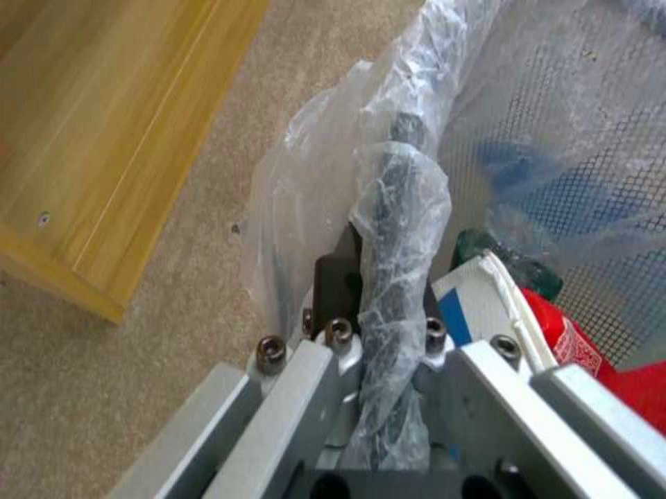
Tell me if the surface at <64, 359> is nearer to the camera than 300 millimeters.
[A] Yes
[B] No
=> [B]
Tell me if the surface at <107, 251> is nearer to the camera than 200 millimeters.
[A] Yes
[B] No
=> [B]
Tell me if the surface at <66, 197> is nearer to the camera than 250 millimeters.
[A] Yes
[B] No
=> [B]
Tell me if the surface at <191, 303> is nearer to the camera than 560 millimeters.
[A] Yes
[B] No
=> [A]
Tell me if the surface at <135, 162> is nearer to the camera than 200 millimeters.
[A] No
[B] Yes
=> [A]
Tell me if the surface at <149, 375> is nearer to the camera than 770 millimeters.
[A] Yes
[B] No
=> [A]
